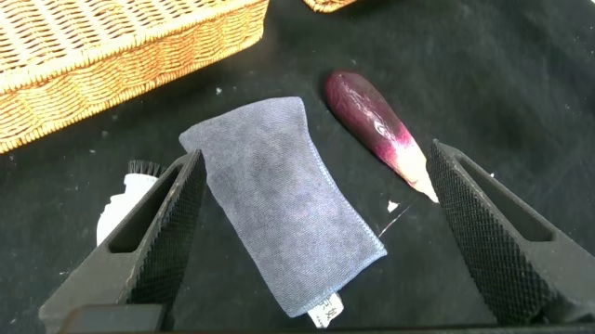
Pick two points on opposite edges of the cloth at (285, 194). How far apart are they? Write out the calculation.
True size ≈ 16.7 cm
Edges: (234, 109), (341, 287)
Apparent size = √((341 − 234)² + (287 − 109)²) = 208 px
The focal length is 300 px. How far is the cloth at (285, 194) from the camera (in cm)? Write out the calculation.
Depth = focal length × true size ÷ apparent size = 300 × 16.7 ÷ 208 = 24.1 cm
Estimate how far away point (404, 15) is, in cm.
39.8
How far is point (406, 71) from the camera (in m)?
0.365
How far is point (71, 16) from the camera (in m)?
0.258
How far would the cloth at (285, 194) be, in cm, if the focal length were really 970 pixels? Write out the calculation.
Depth = focal length × true size ÷ apparent size = 970 × 16.7 ÷ 208 = 77.9 cm
